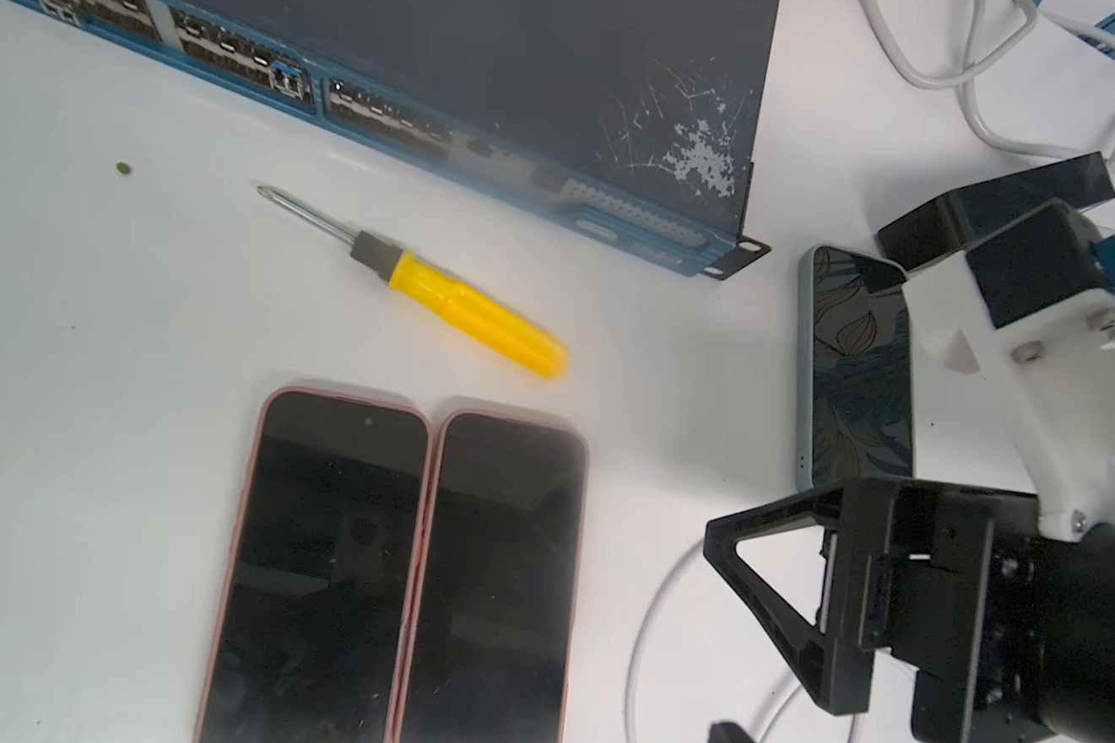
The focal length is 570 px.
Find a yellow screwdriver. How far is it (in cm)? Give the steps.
Pixel: (466, 314)
Opposite edges: (262, 186), (566, 369)
Apparent span = √((566 - 262)² + (369 - 186)²) = 355 px
Actual span ≈ 16.5 cm
Depth = focal length × actual span / apparent span = 570 × 16.5 / 355 = 26.5 cm
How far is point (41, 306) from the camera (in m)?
0.234
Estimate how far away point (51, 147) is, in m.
0.245
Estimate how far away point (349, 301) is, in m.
0.269
